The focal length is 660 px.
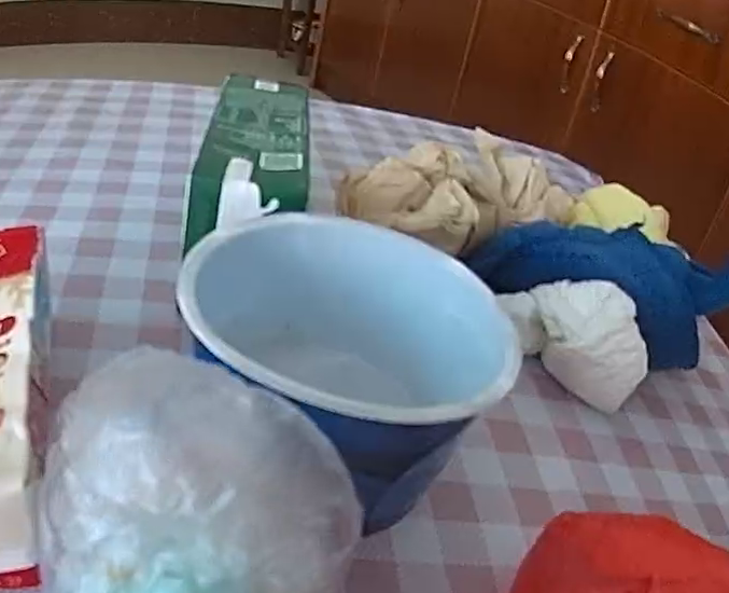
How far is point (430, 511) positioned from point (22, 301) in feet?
0.42

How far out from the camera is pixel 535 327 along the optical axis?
24.4 cm

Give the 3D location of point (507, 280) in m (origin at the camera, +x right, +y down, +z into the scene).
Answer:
(0.060, -0.009, 0.270)

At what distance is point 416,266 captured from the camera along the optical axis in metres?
0.19

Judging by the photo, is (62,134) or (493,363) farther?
(62,134)

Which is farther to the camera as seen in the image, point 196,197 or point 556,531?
point 196,197

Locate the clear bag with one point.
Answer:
(192, 577)

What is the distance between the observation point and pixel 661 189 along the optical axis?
1092 mm

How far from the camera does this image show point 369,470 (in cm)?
14.2

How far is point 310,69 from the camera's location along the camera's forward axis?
2292 mm

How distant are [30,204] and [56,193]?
1.5cm

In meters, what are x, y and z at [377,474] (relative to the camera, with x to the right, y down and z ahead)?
(0.003, 0.039, 0.144)

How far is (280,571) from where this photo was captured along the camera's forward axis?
0.09 m

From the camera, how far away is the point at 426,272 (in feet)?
0.63

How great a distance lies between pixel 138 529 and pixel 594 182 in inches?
21.40

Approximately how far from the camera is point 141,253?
25.0 centimetres
